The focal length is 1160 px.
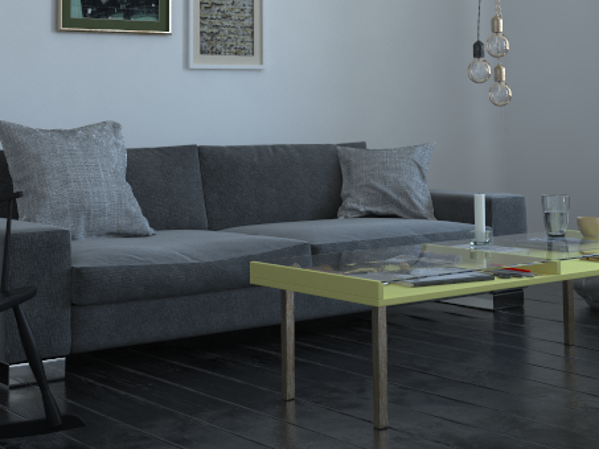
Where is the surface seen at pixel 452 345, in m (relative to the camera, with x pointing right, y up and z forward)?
(0.56, -0.43, 4.35)

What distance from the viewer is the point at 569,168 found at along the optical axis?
629 cm

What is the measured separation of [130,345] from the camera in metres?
4.47

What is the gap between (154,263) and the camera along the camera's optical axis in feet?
13.3

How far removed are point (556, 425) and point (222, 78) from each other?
2.81m

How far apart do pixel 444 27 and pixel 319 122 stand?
102 centimetres

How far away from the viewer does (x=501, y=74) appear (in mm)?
3685

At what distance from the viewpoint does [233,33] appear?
18.2 ft

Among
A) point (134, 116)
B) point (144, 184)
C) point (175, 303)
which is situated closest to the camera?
point (175, 303)

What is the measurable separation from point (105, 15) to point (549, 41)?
2.54m

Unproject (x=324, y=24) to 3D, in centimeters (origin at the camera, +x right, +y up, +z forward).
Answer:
(12, 101, 586)

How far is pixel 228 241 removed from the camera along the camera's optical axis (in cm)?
437

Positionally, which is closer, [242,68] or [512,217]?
[512,217]

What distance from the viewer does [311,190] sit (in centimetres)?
532

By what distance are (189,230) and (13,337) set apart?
1.10 m

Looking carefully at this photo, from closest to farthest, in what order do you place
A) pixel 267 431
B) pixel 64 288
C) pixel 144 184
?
pixel 267 431
pixel 64 288
pixel 144 184

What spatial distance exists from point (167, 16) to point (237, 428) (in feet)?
8.42

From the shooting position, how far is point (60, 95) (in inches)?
199

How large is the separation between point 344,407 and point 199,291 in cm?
89

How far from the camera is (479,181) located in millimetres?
6570

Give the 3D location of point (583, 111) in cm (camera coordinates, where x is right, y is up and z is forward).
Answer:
(152, 60, 617)

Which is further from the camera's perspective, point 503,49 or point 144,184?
point 144,184
